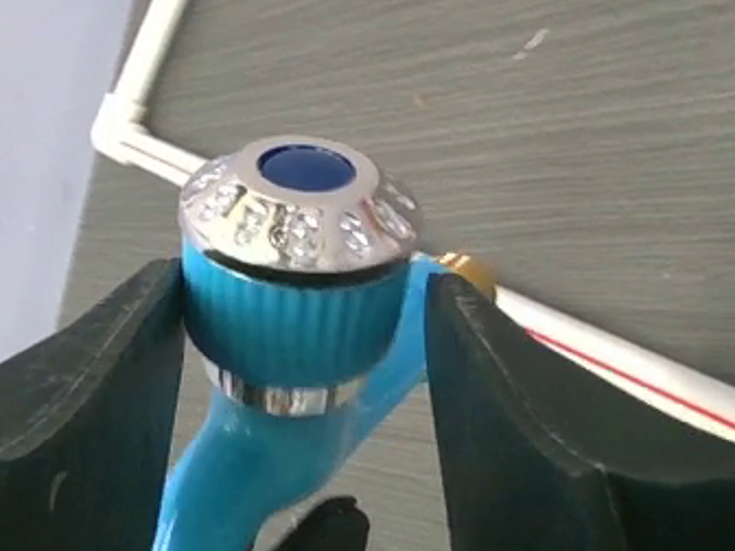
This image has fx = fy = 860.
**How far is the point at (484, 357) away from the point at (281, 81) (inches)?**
roughly 19.5in

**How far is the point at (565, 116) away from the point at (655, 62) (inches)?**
roughly 1.9in

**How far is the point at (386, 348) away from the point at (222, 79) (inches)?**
roughly 20.3in

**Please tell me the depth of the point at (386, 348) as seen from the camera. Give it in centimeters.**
Its depth is about 14.3cm.

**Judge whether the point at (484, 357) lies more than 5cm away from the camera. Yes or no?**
yes

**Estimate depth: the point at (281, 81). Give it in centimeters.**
It's roughly 57.5cm from the lens.

